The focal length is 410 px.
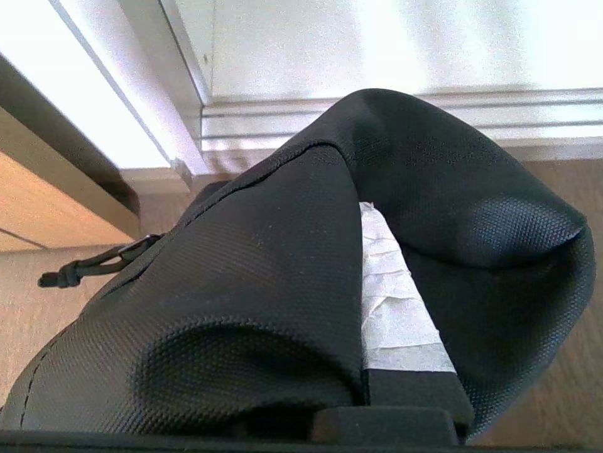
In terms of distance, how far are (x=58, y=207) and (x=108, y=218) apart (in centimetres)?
7.4

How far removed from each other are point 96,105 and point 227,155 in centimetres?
22.9

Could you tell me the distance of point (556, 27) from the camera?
71.8 centimetres

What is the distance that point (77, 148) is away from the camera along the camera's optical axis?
22.31 inches

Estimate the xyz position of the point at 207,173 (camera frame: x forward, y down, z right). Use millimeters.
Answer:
(712, -92, -162)

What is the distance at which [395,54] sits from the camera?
706 millimetres

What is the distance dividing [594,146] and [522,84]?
16.4 cm

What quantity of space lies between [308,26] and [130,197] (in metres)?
0.430

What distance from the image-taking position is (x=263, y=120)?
67.4 centimetres

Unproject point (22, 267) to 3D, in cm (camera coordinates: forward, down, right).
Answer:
(67.2, 6.9, -46.4)

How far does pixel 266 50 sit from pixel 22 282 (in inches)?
22.25

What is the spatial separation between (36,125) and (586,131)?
2.666 ft

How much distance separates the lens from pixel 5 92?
1.466ft

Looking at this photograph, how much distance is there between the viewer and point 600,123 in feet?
2.193

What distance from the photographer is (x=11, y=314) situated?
25.55 inches

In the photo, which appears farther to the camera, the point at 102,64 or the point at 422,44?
the point at 422,44

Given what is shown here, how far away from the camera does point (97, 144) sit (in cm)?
56.6

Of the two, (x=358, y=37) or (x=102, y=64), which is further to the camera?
(x=358, y=37)

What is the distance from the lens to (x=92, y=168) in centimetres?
61.5

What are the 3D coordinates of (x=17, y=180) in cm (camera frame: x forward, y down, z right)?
(42.2, -4.8, -29.7)
